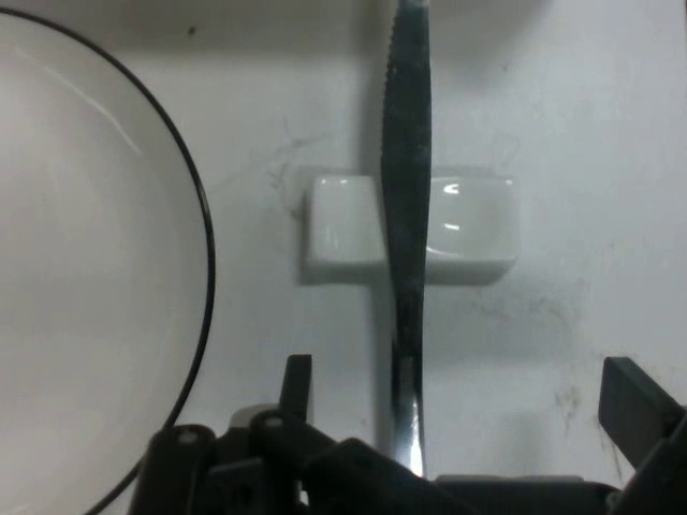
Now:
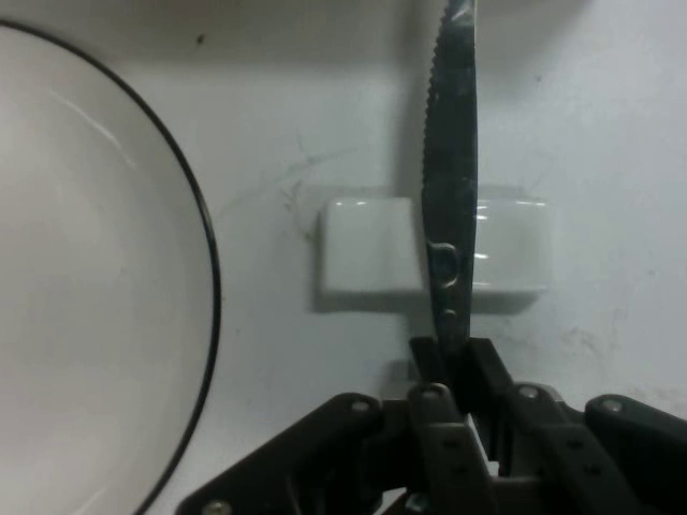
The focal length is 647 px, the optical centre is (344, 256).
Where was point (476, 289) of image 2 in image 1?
[448, 260]
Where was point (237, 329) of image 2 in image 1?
[227, 301]
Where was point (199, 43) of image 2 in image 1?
[190, 35]
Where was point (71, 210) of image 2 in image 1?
[70, 190]
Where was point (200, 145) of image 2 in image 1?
[191, 130]
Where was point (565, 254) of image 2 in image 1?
[532, 230]
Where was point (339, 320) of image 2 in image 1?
[323, 292]
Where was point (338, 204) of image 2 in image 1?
[323, 182]
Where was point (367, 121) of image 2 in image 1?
[348, 108]
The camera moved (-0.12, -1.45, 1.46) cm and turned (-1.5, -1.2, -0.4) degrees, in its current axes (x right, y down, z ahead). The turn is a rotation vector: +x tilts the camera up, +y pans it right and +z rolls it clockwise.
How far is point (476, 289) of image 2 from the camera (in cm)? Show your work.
Same point in image 1: (448, 260)
Lens distortion: small
Corrected for the turn = (448, 260) rotated by (1.5, 1.2, 0.4) degrees = (462, 244)
Disparity in y = 244 - 289 = -45 px
Pixels from centre = 244 - 256 = -12 px
Depth = (focal length × move down - pixels from centre × move ahead) / disparity = (647 × (-1.45) - (-12) × 1.46) / (-45) = (-938.15 - (-17.52)) / (-45) = -920.63 / (-45) = 20.5 cm
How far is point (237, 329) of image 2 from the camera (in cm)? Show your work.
Same point in image 1: (227, 301)
Lens distortion: small
Corrected for the turn = (227, 301) rotated by (1.5, 1.2, 0.4) degrees = (241, 283)
Disparity in y = 283 - 329 = -46 px
Pixels from centre = 283 - 256 = 27 px
Depth = (focal length × move down - pixels from centre × move ahead) / disparity = (647 × (-1.45) - 27 × 1.46) / (-46) = (-938.15 - 39.42) / (-46) = -977.57 / (-46) = 21.3 cm
